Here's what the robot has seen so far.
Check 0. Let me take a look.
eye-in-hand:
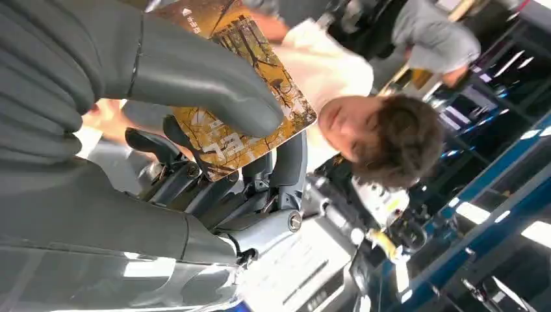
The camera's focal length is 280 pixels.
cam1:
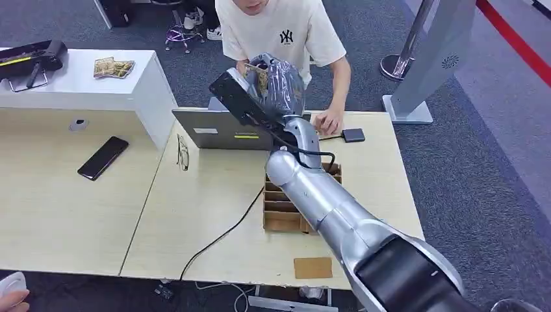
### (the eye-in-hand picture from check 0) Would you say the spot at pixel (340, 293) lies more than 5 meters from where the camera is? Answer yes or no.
Yes.

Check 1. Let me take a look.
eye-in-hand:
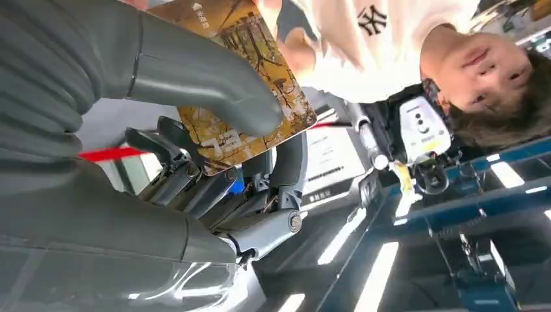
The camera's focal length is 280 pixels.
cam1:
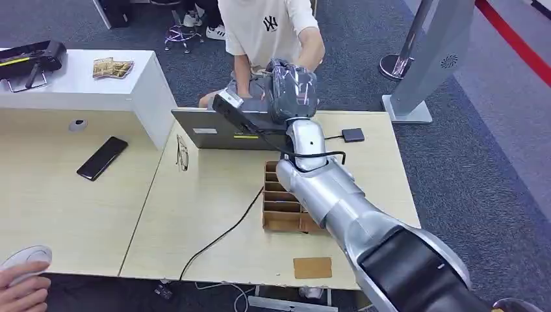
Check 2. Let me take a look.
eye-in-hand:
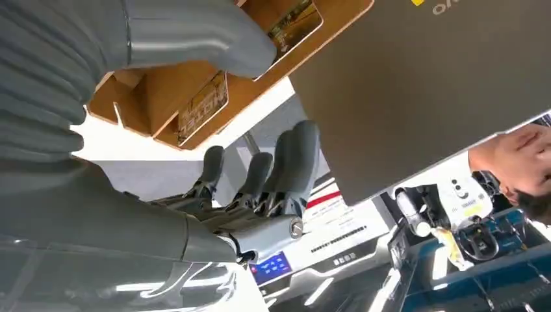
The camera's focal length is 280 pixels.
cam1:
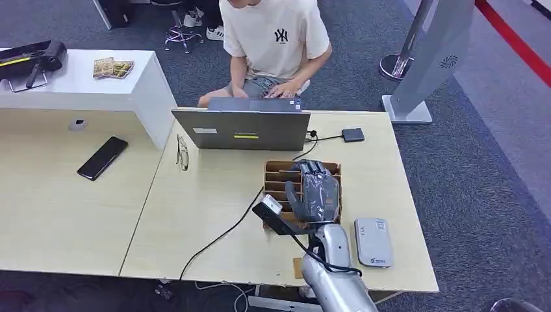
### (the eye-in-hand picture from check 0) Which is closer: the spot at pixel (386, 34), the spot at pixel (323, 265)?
The spot at pixel (386, 34) is nearer.

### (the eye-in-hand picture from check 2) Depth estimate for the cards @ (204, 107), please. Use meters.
Looks like 0.20 meters.

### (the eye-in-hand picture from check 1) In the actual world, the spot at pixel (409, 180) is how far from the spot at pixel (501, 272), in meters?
Best guess: 0.70 meters.

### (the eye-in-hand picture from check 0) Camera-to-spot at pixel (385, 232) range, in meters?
1.80 meters, roughly.

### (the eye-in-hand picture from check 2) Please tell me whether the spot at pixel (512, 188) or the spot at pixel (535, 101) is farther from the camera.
I think the spot at pixel (512, 188).

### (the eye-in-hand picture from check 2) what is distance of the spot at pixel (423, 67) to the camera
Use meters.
Approximately 0.24 meters.

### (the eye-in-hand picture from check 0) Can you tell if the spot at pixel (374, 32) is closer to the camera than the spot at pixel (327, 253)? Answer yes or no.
Yes.

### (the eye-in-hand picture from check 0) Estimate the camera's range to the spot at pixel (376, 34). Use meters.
Approximately 2.03 meters.

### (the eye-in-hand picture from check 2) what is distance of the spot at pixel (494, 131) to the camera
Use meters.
Approximately 0.20 meters.

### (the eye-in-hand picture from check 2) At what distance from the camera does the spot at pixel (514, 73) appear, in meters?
That's 0.21 meters.

